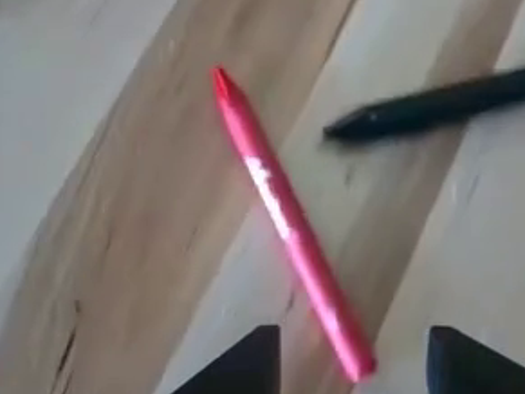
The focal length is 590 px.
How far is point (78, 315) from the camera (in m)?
0.138
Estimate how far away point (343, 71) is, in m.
0.159
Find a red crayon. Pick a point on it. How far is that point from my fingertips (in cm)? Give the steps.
Where the fingertips would meet: pixel (364, 357), depth ≈ 11.0 cm
Red crayon: pixel (248, 138), depth ≈ 15.0 cm
Forward = object depth - fingertip depth = 15.0 - 11.0 = 4.0 cm
Right of the fingertips ≈ -2.6 cm
Down from the fingertips ≈ -4.9 cm
Distance = sqrt(forward^2 + right^2 + down^2) = sqrt(4.0^2 + (-2.6)^2 + (-4.9)^2) = 6.8 cm
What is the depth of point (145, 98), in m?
0.149
